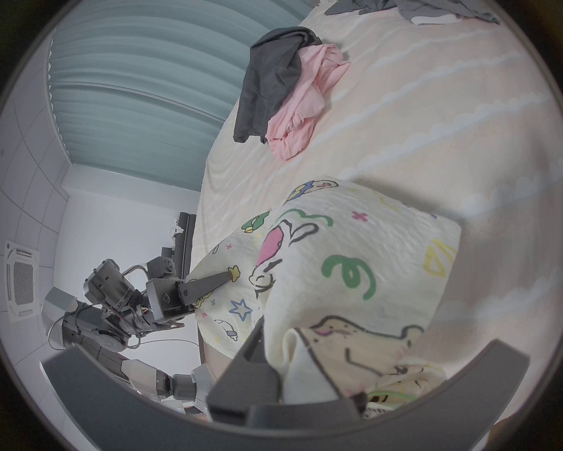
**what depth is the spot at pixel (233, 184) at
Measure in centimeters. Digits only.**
51.7

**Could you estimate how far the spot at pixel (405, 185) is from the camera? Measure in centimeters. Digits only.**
11.7

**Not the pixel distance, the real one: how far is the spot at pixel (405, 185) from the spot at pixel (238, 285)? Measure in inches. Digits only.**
8.4

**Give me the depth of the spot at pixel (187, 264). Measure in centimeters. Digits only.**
218.5

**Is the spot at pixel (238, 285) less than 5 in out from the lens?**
No

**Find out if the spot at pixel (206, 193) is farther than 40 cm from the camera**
Yes

